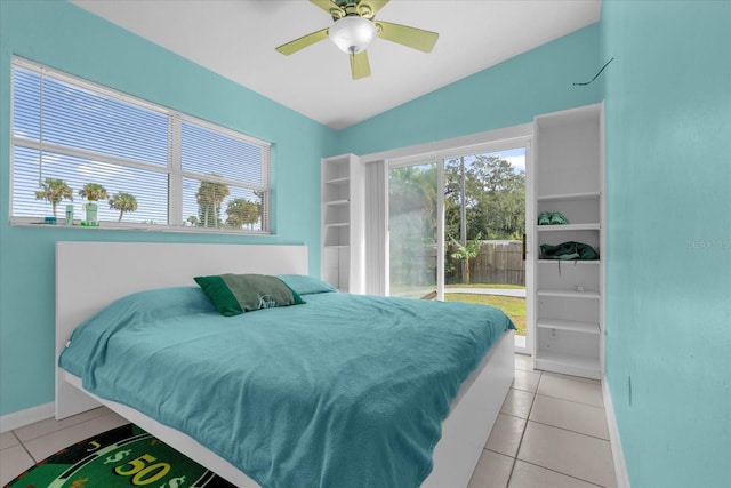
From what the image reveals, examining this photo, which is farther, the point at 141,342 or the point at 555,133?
the point at 555,133

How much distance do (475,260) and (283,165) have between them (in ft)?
8.16

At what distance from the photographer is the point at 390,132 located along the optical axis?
13.8 ft

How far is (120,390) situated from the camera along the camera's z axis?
1566 mm

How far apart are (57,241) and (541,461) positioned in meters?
3.15

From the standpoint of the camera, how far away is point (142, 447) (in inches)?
70.1

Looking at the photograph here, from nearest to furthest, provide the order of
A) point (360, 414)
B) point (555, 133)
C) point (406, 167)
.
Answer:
point (360, 414) < point (555, 133) < point (406, 167)

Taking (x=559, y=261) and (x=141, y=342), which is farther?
(x=559, y=261)

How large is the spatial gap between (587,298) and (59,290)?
4083 mm

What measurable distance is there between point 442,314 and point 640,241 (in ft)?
3.71

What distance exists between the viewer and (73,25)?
2258 mm

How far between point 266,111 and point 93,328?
2.62 m

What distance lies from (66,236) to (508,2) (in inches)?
144

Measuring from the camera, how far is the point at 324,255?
14.3ft

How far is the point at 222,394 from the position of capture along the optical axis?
119 cm

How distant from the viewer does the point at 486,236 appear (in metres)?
3.81

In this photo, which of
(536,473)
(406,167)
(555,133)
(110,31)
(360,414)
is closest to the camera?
(360,414)

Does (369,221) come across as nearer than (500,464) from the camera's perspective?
No

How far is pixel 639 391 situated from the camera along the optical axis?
4.08 ft

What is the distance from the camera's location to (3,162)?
6.59 feet

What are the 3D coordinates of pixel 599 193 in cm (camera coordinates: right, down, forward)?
(196, -42, 280)

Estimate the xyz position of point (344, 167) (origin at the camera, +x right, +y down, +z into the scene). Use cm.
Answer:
(-29, -104, 452)

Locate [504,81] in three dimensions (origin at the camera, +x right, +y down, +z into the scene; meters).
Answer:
(1.43, -1.67, 3.43)
